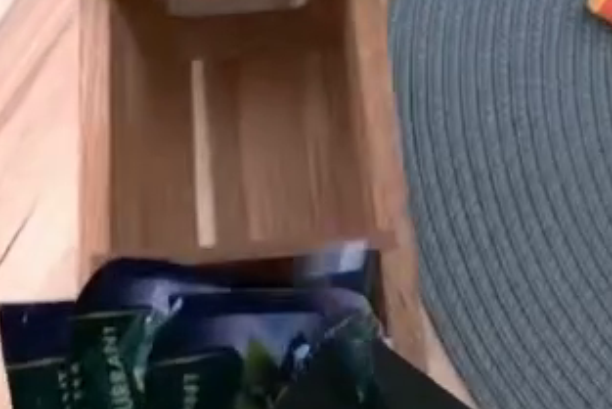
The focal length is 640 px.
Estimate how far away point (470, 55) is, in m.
0.210
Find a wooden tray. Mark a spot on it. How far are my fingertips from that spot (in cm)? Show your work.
Where the fingertips would meet: at (357, 373), depth ≈ 11.0 cm
Wooden tray: at (243, 155), depth ≈ 19.5 cm
Ahead = object depth - fingertip depth = 19.5 - 11.0 = 8.5 cm
Right of the fingertips ≈ -2.7 cm
Down from the fingertips ≈ -5.2 cm
Distance = √(ahead² + right² + down²) = √(8.5² + (-2.7)² + (-5.2)²) = 10.3 cm
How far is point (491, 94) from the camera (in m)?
0.207
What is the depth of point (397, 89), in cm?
20.7
